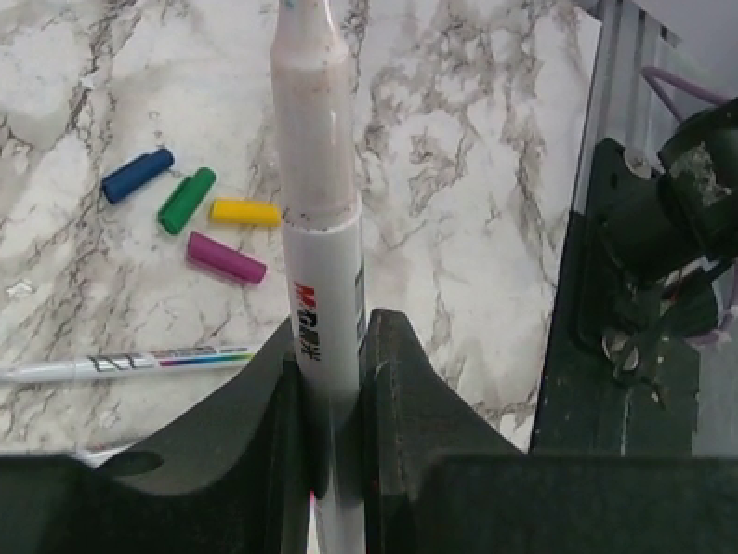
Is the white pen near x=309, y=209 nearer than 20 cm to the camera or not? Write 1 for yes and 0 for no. 1
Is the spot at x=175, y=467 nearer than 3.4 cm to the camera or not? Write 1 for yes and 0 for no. 0
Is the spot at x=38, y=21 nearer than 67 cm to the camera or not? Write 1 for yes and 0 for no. 1
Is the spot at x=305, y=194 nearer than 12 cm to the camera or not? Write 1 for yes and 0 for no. 1
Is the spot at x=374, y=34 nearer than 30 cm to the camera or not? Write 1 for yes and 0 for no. 0
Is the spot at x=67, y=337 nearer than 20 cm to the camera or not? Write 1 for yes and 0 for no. 0
